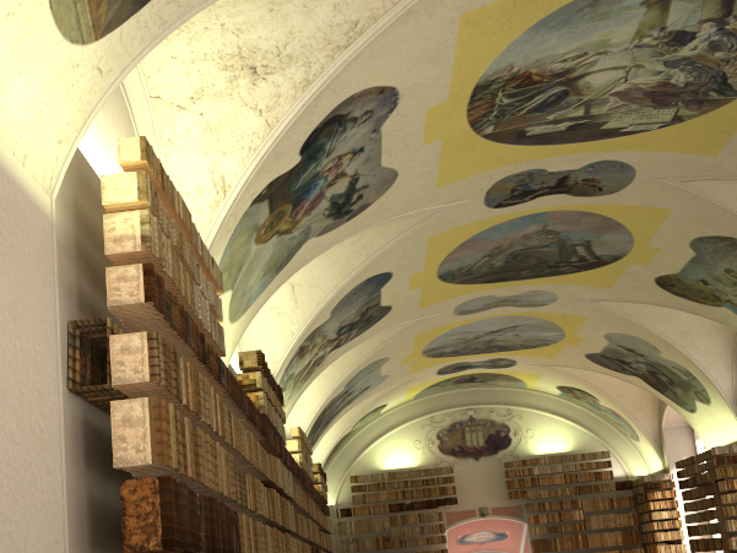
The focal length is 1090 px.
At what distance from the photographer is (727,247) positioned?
20252mm

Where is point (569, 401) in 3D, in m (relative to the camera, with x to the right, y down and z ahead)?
(6.69, 4.19, 36.88)

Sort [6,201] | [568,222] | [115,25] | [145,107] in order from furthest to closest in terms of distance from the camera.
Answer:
[568,222]
[145,107]
[115,25]
[6,201]

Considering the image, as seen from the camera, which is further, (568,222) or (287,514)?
(568,222)

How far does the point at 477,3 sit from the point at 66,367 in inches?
249

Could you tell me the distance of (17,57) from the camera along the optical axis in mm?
6204

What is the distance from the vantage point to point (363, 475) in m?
35.5

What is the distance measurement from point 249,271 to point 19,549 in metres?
8.34

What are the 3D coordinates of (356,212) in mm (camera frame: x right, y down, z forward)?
(-186, -924, 15855)

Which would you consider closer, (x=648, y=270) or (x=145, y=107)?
(x=145, y=107)

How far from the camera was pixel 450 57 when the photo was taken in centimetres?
1257

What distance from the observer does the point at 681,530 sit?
110 ft

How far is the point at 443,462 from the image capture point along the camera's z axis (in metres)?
36.5

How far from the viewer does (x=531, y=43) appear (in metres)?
13.0

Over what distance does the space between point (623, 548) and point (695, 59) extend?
24847mm

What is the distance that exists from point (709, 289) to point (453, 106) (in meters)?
10.6

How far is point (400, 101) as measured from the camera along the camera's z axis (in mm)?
13049

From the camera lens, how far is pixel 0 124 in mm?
6178

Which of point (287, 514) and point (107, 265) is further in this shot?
point (287, 514)

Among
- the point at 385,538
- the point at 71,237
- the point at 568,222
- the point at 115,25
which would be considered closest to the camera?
the point at 115,25

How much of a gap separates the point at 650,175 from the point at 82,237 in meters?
11.8

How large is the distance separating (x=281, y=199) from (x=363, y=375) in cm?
1556

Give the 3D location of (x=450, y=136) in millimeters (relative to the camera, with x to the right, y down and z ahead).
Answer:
(1106, -1898, 14981)
